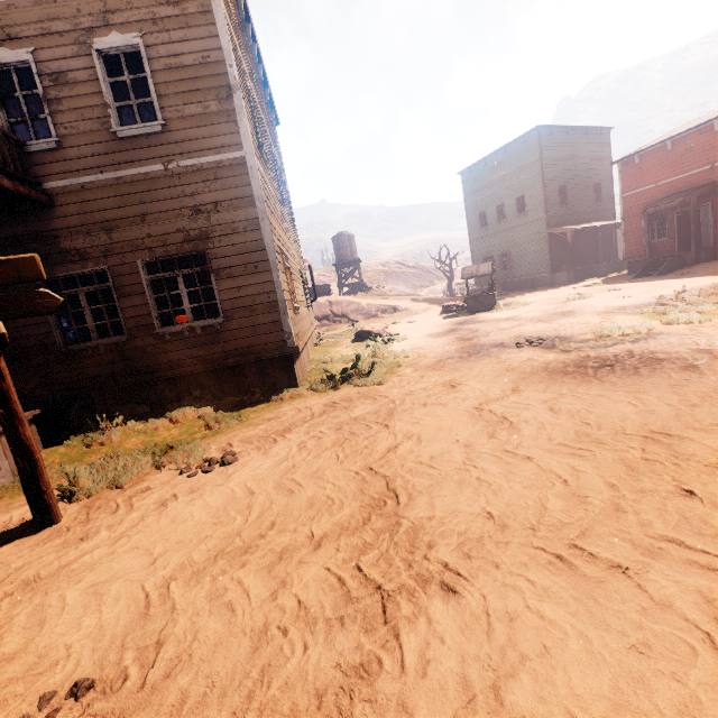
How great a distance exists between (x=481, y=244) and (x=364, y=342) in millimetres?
23516

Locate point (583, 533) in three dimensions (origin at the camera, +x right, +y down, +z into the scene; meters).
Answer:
(1.49, 1.16, 2.38)

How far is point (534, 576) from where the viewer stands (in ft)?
6.92

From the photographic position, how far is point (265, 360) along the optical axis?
7.97 m

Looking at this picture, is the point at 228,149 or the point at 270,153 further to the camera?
the point at 270,153

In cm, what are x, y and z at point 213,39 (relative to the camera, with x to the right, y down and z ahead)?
(-278, -610, 686)

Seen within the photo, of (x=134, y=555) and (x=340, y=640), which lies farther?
(x=134, y=555)

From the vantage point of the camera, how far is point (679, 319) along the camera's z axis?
7.81m

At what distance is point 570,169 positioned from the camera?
2675cm

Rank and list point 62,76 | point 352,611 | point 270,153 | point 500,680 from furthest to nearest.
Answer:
point 270,153, point 62,76, point 352,611, point 500,680

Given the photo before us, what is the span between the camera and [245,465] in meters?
4.56

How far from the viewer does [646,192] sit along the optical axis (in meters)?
21.3

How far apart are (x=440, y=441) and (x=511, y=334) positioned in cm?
704

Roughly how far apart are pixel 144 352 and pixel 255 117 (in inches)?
261

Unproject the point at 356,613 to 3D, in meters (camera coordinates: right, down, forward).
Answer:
(-0.02, 1.50, 2.11)

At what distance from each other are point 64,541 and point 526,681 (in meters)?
4.15

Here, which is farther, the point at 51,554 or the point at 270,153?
the point at 270,153

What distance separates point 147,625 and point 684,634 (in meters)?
2.98

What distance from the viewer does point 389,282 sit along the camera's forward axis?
168 ft

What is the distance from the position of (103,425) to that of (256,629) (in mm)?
5610

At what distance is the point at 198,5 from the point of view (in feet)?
22.2

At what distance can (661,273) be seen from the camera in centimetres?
1839

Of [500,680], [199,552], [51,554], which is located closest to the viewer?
[500,680]
